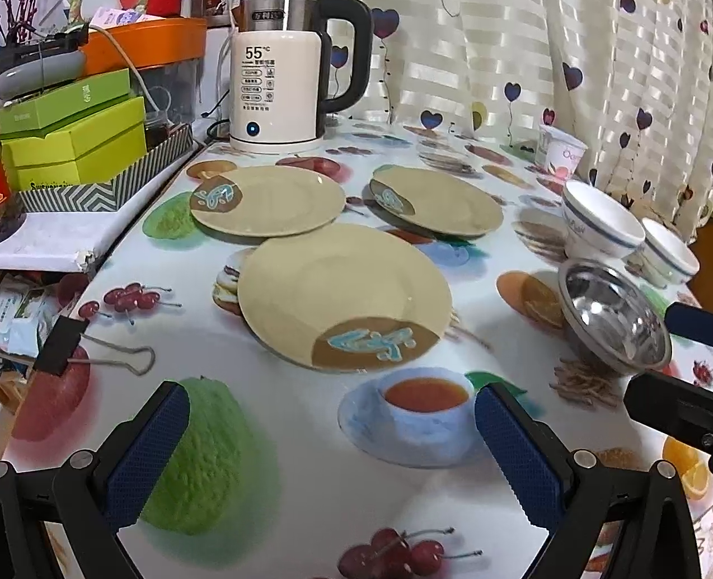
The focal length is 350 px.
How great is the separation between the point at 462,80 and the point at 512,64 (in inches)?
5.37

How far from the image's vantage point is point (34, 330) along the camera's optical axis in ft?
1.292

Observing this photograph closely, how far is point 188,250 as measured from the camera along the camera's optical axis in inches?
10.42

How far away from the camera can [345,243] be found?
0.917 ft

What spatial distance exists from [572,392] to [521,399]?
48mm

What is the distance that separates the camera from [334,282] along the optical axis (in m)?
0.250

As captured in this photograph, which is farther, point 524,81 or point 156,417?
point 524,81

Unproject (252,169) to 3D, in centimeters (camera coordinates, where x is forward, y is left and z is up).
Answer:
(36.0, 11.6, 13.6)

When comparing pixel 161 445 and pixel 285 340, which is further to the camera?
pixel 285 340

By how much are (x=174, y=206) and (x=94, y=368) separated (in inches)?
7.97

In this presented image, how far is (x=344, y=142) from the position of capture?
51.8cm

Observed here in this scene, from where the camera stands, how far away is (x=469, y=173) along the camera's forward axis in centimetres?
48.9

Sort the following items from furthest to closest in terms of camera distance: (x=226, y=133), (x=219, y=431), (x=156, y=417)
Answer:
1. (x=226, y=133)
2. (x=219, y=431)
3. (x=156, y=417)

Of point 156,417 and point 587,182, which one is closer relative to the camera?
point 156,417

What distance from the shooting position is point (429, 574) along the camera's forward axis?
0.380 feet

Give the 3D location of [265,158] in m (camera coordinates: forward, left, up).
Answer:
(0.433, 0.122, 0.180)

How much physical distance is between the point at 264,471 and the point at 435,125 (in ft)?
2.327

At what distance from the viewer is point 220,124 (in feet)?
1.722

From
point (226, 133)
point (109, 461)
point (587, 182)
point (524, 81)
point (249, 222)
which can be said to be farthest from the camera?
point (587, 182)

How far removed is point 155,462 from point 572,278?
0.298 m

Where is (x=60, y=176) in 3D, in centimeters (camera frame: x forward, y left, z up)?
(26.8, 33.6, 13.1)

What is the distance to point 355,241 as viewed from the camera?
282mm

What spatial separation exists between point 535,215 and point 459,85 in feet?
1.166
